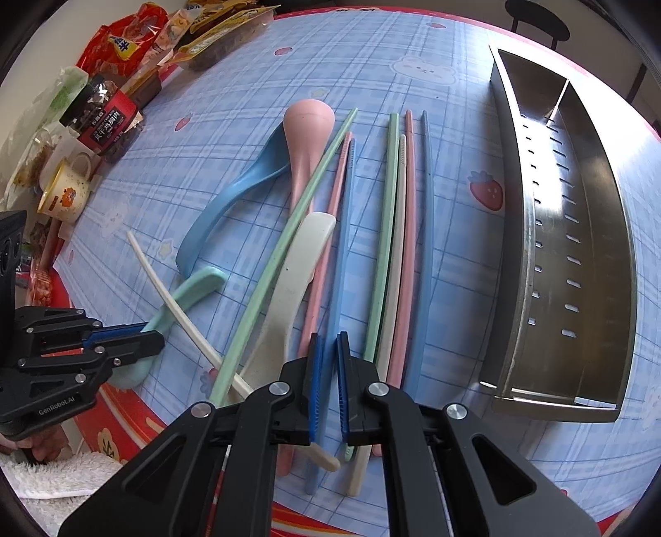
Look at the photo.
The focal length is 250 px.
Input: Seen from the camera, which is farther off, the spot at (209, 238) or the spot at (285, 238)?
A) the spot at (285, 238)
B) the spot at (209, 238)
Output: B) the spot at (209, 238)
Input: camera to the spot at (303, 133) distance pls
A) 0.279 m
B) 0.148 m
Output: B) 0.148 m
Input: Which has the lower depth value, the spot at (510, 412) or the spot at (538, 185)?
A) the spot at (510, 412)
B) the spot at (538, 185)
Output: A) the spot at (510, 412)
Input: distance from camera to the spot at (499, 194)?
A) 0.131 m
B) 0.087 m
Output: A) 0.131 m
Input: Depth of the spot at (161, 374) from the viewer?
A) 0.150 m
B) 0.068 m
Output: A) 0.150 m
